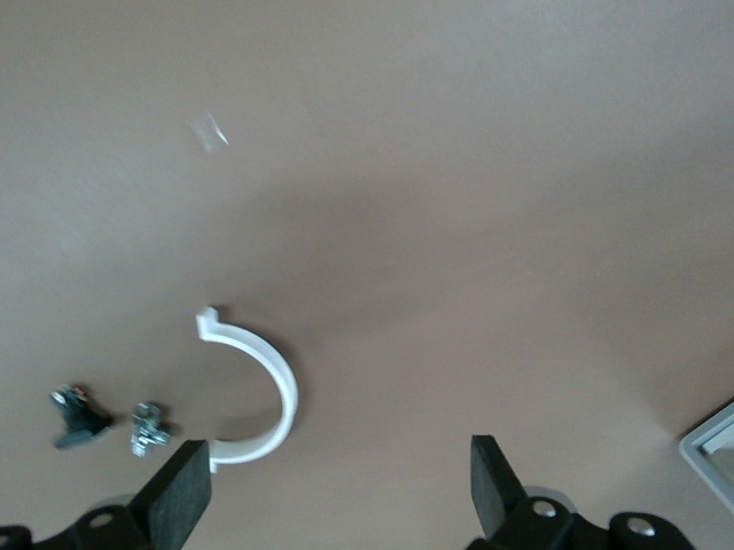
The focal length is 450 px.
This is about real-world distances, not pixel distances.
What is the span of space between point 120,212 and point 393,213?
0.256 meters

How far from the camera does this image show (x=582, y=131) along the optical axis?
367mm

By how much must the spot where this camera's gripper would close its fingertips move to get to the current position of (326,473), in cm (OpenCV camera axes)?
(-4.1, 16.2, 34.8)

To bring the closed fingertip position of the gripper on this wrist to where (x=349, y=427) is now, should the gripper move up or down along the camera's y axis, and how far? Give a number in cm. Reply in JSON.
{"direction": "down", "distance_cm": 10.0}

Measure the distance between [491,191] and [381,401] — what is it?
0.242 meters

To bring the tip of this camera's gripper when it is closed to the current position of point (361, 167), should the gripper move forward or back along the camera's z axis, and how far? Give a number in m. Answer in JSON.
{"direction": "forward", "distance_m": 0.224}

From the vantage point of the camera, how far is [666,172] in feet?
1.229

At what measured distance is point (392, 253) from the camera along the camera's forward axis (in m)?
0.414

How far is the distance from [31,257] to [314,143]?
30.8cm

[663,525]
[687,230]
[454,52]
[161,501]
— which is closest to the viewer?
[663,525]

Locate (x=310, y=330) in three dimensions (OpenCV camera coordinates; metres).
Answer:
(-0.061, 0.051, 0.448)

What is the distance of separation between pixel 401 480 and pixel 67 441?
375 mm

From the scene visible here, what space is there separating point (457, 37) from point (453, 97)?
0.045m

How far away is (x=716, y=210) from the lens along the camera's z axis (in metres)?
0.383

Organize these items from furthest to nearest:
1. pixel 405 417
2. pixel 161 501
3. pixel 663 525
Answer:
pixel 405 417, pixel 161 501, pixel 663 525

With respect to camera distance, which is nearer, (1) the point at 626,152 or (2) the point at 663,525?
(2) the point at 663,525

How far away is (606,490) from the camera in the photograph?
49.8cm

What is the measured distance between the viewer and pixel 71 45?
0.366 m

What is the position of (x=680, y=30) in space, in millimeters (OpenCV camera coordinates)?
(237, -191, 338)

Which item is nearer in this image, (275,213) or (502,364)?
(275,213)

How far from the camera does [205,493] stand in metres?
0.148

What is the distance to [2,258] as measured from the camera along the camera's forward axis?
438mm

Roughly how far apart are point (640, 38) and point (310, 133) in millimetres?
271

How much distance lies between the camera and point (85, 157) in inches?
15.68

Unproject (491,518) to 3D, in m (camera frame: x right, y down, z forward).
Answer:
(0.034, 0.067, 0.124)

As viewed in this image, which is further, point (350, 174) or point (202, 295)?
point (202, 295)

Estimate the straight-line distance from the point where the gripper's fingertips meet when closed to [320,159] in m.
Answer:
0.281
